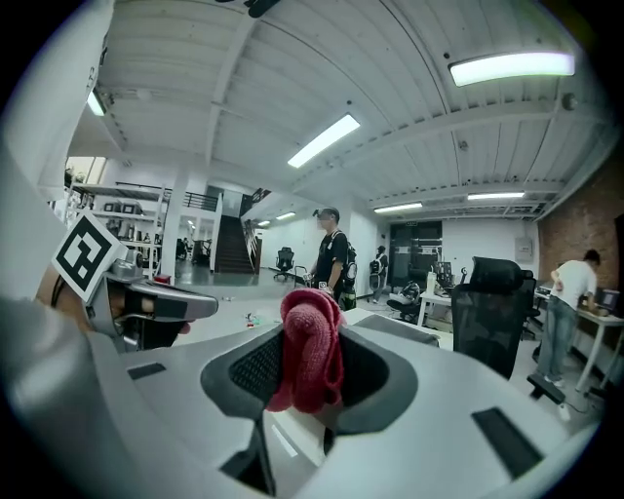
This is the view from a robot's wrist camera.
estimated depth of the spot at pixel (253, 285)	3.668 m
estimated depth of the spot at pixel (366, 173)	2.747 m
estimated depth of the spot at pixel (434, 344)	0.351 m
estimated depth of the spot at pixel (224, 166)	2.555 m
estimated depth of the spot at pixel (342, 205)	3.858 m
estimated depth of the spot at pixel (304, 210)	5.035 m
